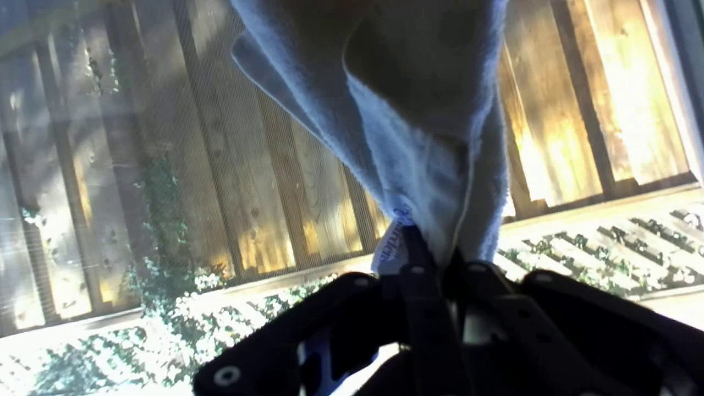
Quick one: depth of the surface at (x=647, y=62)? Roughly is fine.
1.3 m
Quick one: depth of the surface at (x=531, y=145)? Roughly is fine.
1.5 m
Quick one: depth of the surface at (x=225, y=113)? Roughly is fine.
1.7 m
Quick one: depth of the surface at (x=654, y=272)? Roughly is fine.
1.4 m
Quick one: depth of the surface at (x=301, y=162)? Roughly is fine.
1.6 m
